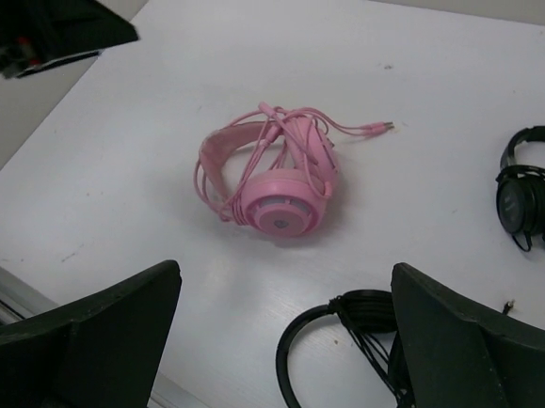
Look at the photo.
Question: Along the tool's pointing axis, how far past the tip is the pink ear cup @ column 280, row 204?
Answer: approximately 20.5 centimeters

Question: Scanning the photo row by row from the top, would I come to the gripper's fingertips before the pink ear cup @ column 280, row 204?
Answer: no

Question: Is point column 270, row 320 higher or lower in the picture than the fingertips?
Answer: lower

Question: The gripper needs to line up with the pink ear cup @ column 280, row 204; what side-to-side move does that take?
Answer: left: 1.5 centimeters

